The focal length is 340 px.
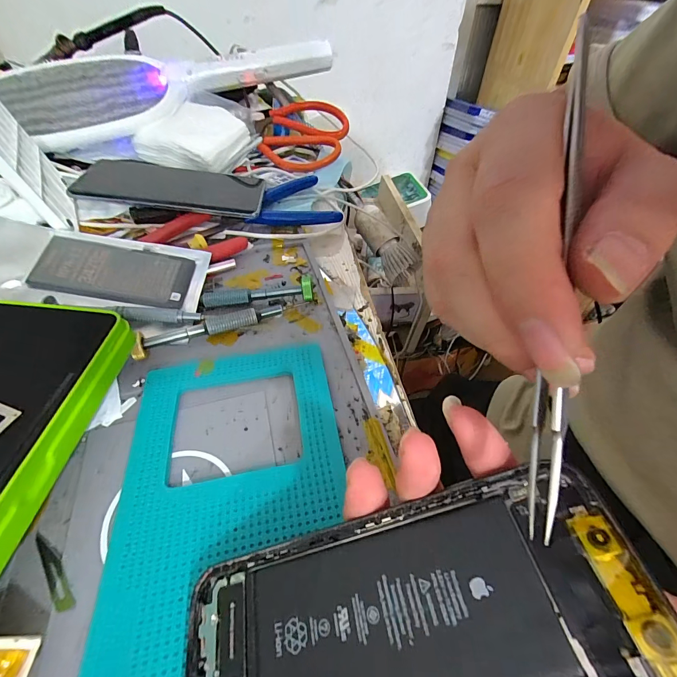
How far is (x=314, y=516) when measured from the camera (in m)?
0.159

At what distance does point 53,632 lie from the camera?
13.5 centimetres

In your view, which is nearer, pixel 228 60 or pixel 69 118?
pixel 69 118

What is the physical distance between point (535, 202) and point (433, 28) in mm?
924

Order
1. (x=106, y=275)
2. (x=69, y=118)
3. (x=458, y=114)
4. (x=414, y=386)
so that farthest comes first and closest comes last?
1. (x=414, y=386)
2. (x=458, y=114)
3. (x=69, y=118)
4. (x=106, y=275)

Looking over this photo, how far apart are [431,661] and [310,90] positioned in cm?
61.3

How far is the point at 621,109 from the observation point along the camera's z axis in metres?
0.237

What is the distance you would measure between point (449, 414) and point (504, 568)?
4.6 cm

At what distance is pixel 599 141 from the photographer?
0.110 metres

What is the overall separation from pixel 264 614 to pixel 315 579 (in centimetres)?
2.3

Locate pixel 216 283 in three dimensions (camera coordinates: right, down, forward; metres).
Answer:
(-0.100, -0.045, 0.275)

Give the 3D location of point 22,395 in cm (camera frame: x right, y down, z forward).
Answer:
(-16.1, 2.9, 17.2)

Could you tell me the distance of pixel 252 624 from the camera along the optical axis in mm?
121

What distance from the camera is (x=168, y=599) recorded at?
13.8 cm

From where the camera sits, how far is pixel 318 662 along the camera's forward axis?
0.348 ft

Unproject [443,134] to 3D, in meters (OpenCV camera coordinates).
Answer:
(0.275, -0.535, 0.884)

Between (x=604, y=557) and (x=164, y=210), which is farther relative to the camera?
(x=164, y=210)

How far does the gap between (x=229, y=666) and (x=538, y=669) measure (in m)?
0.098

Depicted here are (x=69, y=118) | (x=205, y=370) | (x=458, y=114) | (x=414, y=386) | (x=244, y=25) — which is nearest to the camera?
(x=205, y=370)

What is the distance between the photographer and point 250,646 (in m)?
0.118

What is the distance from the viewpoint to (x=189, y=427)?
19.3cm

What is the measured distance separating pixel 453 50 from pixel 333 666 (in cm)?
105.9

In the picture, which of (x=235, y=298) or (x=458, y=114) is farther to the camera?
(x=458, y=114)
